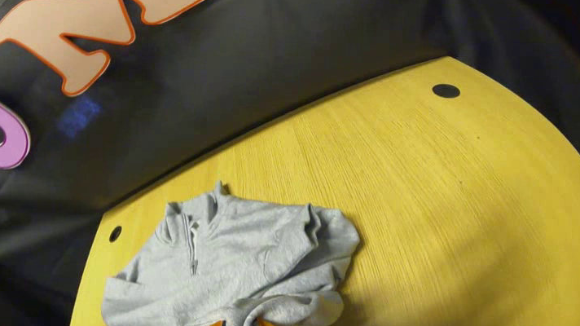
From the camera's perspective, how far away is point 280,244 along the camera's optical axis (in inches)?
11.18

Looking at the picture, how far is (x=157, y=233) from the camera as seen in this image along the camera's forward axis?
43.4cm

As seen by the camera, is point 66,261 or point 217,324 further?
point 66,261

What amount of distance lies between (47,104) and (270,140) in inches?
18.83

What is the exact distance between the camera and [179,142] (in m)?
0.51

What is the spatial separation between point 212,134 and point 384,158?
0.34 m

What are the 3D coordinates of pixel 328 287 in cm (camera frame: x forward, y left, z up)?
(24.3, -4.6, -14.2)

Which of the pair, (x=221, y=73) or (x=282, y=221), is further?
(x=221, y=73)

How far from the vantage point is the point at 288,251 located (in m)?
0.27

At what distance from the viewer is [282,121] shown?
596 millimetres

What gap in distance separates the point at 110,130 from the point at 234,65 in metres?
0.28

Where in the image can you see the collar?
(192, 218)

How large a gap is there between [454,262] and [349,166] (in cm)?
23.2

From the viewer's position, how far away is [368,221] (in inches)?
12.86

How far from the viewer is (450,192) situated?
0.30 metres

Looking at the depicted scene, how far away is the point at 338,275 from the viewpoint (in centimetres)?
26.0

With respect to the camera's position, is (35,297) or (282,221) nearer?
(282,221)

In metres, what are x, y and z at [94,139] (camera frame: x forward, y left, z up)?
(0.432, 0.393, 0.076)
